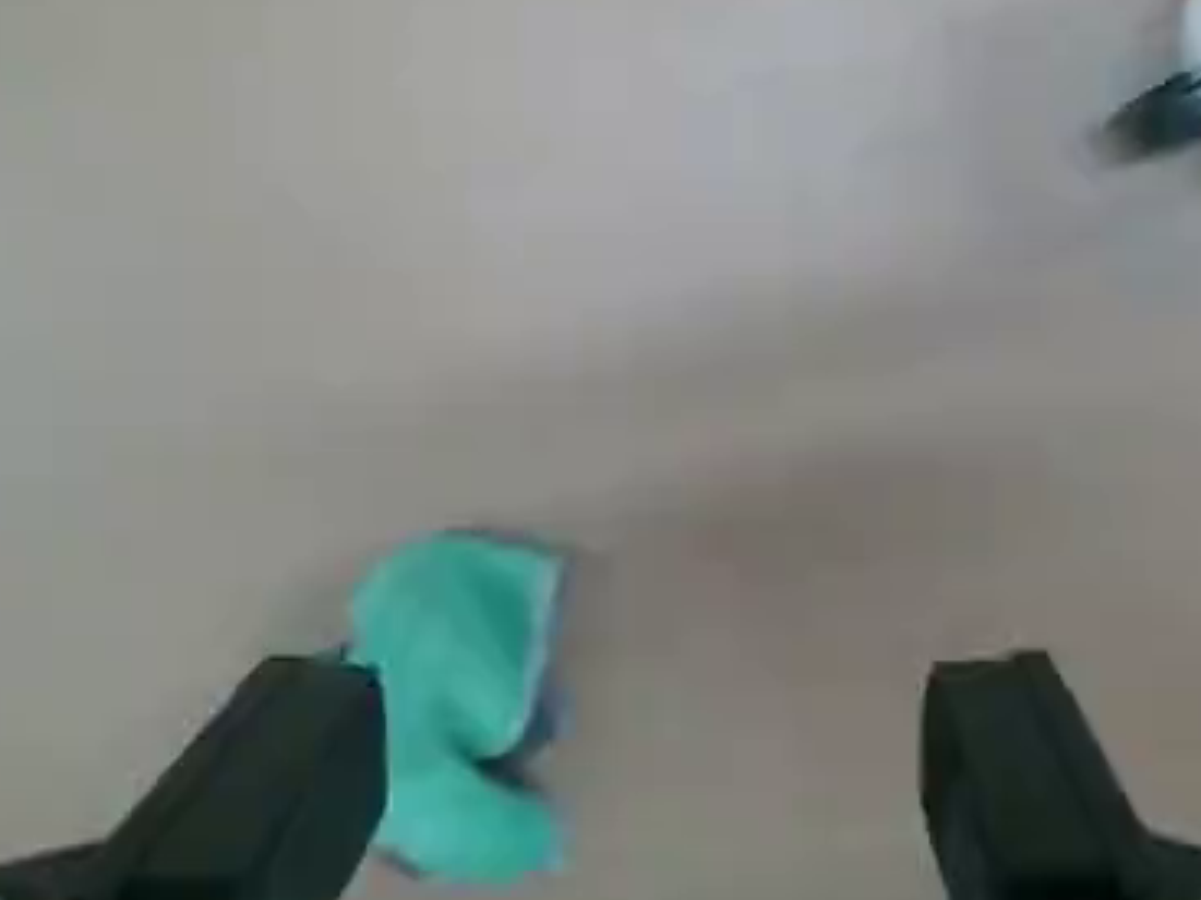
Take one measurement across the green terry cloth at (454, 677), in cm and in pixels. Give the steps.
True span ≈ 12.9 cm
Endpoints: (454, 531), (454, 878)
Span in the image = 878 - 531 = 347 px
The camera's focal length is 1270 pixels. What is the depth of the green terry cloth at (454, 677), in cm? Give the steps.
Distance = focal length * true span / span in the image = 1270 * 12.9 / 347 = 47.2 cm
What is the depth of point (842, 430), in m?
0.477
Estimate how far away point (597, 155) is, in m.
0.470
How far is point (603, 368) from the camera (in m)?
0.477
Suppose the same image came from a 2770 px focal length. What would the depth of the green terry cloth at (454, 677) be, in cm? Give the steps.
Distance = focal length * true span / span in the image = 2770 * 12.9 / 347 = 103.0 cm
